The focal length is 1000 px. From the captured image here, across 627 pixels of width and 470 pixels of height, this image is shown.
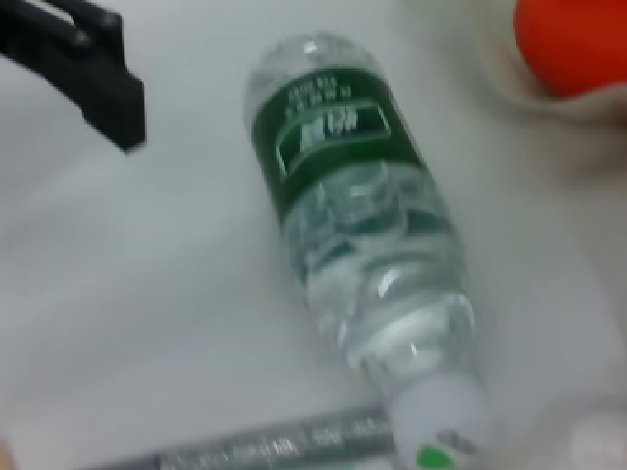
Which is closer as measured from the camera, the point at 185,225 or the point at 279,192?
the point at 279,192

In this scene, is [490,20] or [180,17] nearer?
[490,20]

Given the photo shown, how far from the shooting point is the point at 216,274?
399 millimetres

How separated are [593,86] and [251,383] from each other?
17.1 cm

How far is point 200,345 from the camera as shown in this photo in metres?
0.379

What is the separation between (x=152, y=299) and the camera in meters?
0.396

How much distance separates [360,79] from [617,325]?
0.422ft

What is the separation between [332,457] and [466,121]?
16.5 cm

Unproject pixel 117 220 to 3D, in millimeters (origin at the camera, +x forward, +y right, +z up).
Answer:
(425, -83, 6)

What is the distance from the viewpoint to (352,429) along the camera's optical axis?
33.5cm

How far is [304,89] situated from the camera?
1.212ft

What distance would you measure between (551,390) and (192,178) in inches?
7.02

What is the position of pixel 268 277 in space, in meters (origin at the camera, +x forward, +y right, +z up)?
(0.394, -0.018, -0.017)

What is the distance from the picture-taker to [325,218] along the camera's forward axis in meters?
0.336

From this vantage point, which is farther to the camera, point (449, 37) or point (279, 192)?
point (449, 37)

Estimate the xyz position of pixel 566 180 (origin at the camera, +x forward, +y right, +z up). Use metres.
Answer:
(0.401, 0.102, 0.022)

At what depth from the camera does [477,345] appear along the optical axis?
0.361 meters

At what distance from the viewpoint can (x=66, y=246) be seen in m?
0.420

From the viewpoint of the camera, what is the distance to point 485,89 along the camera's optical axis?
439 mm

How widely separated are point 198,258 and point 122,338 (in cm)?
4.5

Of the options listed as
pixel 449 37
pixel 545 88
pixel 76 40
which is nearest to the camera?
pixel 76 40

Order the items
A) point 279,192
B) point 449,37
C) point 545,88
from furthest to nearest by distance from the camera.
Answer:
point 449,37, point 545,88, point 279,192

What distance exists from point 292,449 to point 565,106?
155mm
